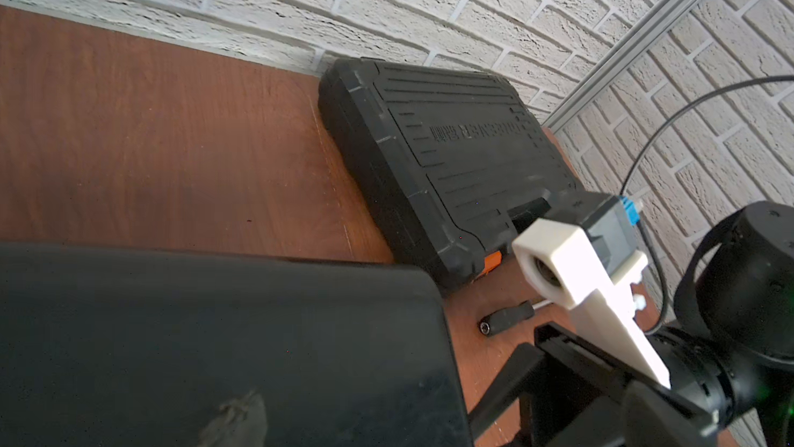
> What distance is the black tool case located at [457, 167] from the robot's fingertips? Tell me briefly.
About 12.9 inches.
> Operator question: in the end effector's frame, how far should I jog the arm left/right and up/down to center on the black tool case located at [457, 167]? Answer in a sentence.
Move 0.4 inches to the right and 3.0 inches down.
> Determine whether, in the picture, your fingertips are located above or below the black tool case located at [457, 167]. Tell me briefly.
In the picture, the fingertips are below the black tool case located at [457, 167].
